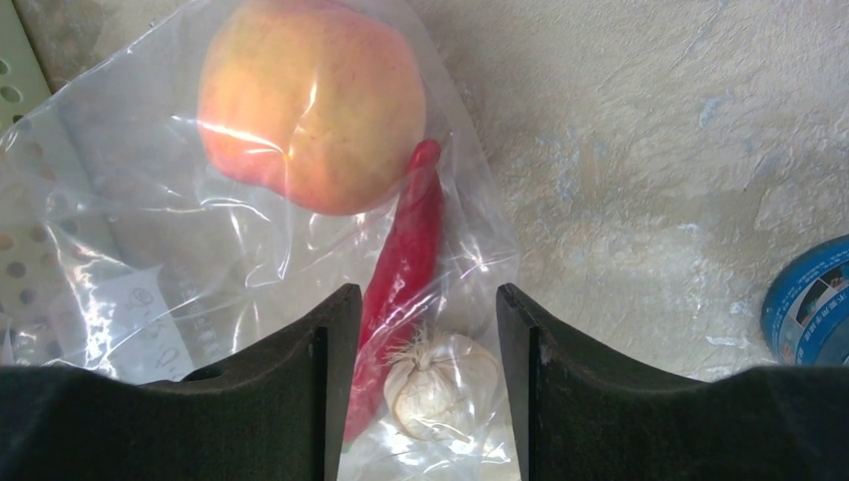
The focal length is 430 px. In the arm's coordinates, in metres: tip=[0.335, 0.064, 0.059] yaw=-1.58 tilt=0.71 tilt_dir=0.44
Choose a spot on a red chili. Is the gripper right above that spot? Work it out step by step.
Red chili: pixel (393, 298)
Going straight down, the gripper lands at: (463, 259)
Error right in the image: about -0.025 m
Error up in the image: about -0.014 m
Image right, in the arm's axes = (cos(yaw), sin(yaw)) = (cos(-1.58), sin(-1.58)) = (-0.009, -1.000)
Image up, in the arm's axes = (-sin(yaw), cos(yaw)) = (1.000, -0.009)
Move = error right * image right + error up * image up = -0.025 * (-0.009, -1.000) + (-0.014) * (1.000, -0.009) = (-0.014, 0.025) m
New position = tip + move = (0.335, 0.064) + (-0.014, 0.025) = (0.321, 0.089) m
Distance to move = sqrt((-0.014)^2 + 0.025^2) = 0.029 m
Lined up (within 0.02 m)? 0.029 >= 0.02, so no
